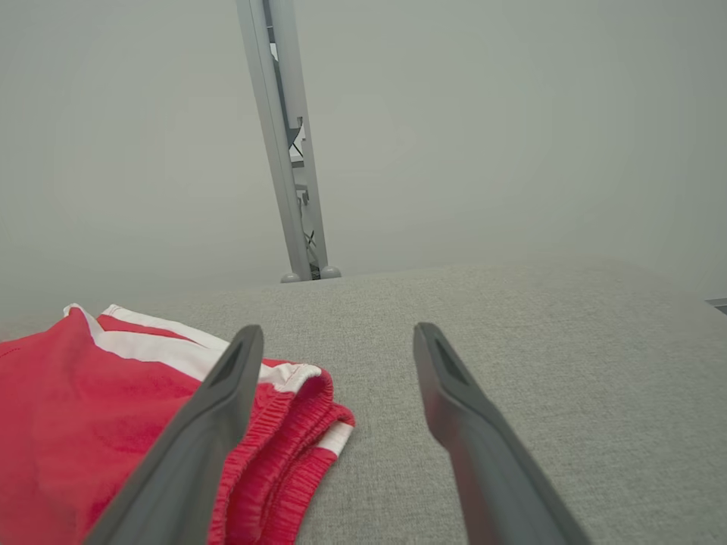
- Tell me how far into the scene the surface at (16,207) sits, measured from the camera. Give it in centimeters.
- I'd say 59.8 centimeters.
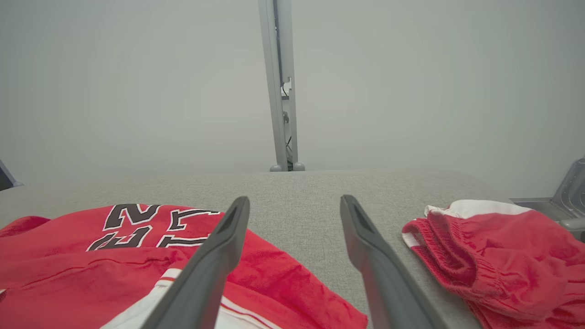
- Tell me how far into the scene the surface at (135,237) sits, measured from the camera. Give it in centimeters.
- I'd say 22.5 centimeters.
